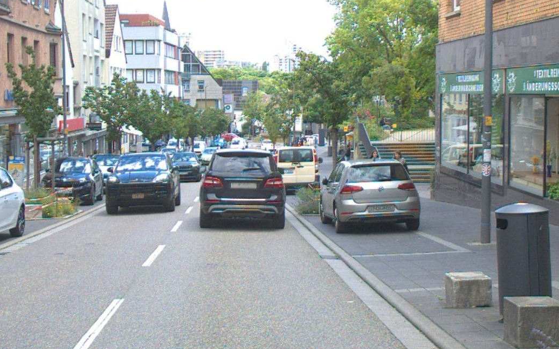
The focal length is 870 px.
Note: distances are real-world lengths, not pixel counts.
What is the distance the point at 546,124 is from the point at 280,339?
14505mm

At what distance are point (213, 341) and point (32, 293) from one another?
3.87 metres

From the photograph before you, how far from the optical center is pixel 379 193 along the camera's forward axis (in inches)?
693

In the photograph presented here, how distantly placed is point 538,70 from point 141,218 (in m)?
11.1

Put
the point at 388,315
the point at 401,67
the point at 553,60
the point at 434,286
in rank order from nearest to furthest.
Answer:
the point at 388,315
the point at 434,286
the point at 553,60
the point at 401,67

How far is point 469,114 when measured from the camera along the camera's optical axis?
23.9m

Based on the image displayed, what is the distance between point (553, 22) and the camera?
58.2 feet

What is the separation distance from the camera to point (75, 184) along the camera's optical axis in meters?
28.5

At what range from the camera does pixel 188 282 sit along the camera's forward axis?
11161 mm

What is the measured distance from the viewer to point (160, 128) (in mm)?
59088

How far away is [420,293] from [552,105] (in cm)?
1174

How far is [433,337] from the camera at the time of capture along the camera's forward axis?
7.85 m

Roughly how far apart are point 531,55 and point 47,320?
13.6 metres

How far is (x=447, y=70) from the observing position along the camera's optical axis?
26427mm

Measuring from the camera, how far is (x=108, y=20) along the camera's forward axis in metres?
73.6

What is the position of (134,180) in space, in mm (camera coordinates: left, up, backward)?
(4220, -152, -25270)

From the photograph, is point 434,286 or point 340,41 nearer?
point 434,286

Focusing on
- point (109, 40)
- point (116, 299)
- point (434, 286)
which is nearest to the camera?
point (116, 299)

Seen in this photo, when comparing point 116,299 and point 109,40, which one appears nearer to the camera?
point 116,299

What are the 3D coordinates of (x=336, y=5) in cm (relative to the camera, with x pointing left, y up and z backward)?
(-480, 1358, -7312)

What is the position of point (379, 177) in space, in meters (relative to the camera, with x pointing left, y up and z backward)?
(-2.03, -0.05, -17.72)

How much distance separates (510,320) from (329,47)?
6203 cm

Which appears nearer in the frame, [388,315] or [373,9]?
[388,315]
